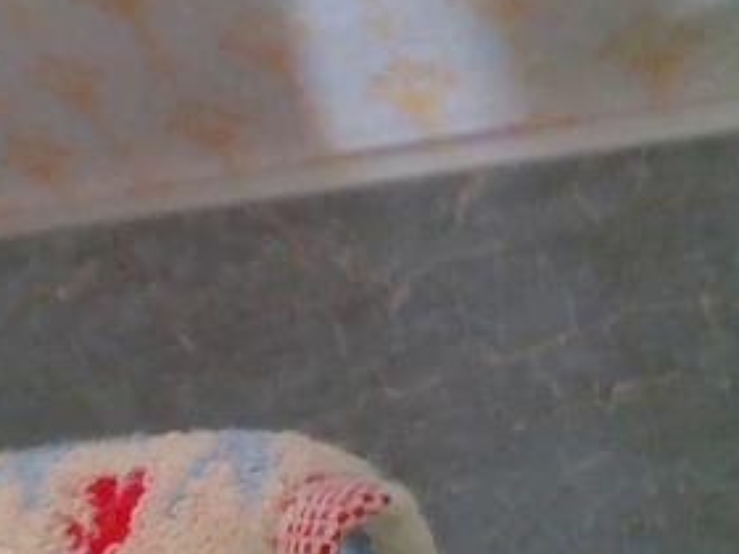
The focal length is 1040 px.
pixel (19, 531) vs pixel (676, 228), which is further away
Tell me briefly.
=> Out of pixel (19, 531) and pixel (676, 228), the one further from the camera is pixel (676, 228).
Camera-wise, pixel (423, 156) or pixel (595, 433), which is closer? Tell me briefly.
=> Out of pixel (423, 156) and pixel (595, 433), closest to the camera is pixel (595, 433).
How far does pixel (724, 159) lie from the point of view of this shot? Tell me briefly.
=> Pixel (724, 159) is at a depth of 571 mm.
What's the depth of pixel (302, 404) in this frame? Tell me briefly.
=> The distance between the lens and pixel (302, 404) is 577 mm.
Checking: how far is pixel (661, 397) from my camera right now? Tell me briefly.
=> The camera sees pixel (661, 397) at a depth of 510 mm.
